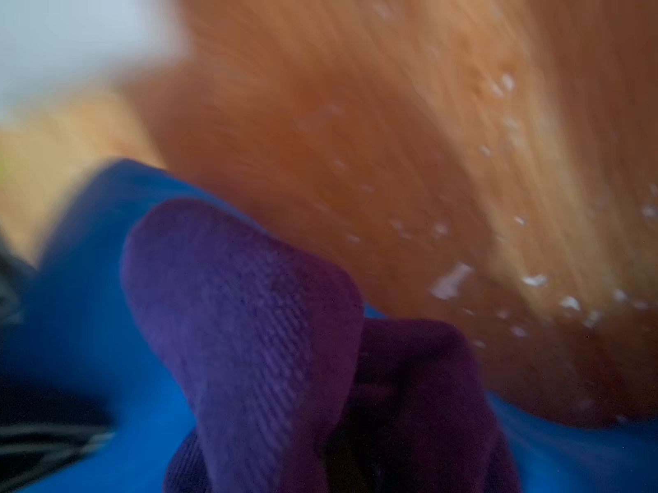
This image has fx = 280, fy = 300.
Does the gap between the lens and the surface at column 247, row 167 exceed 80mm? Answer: yes
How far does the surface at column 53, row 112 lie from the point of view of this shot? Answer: That's 217mm.
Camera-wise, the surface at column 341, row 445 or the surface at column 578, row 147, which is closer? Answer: The surface at column 341, row 445 is closer to the camera.
